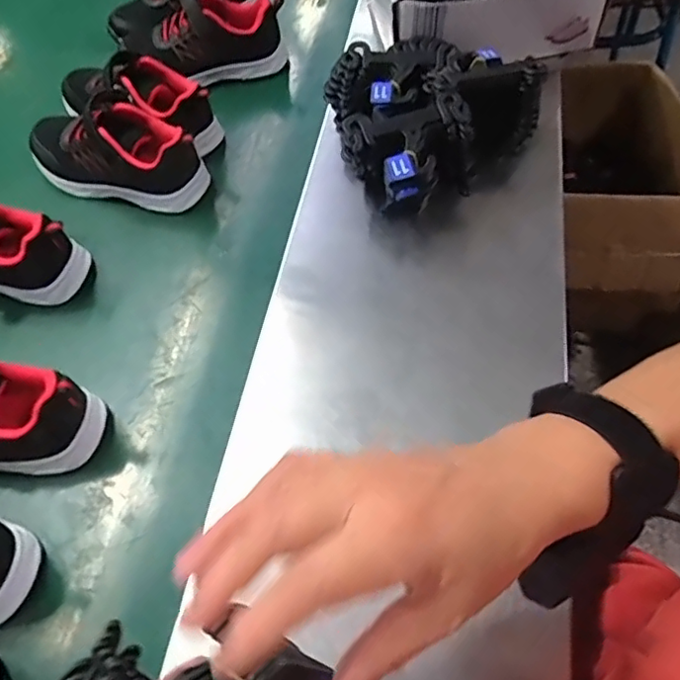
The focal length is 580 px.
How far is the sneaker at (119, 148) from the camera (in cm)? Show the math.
Edge pixels: (28, 141), (211, 176)
Physical size across the view: about 18.7 cm
Size in the image = sqrt((211 - 28)^2 + (176 - 141)^2) = 186 px
Depth = focal length * physical size / size in the image = 580 * 18.7 / 186 = 58.3 cm
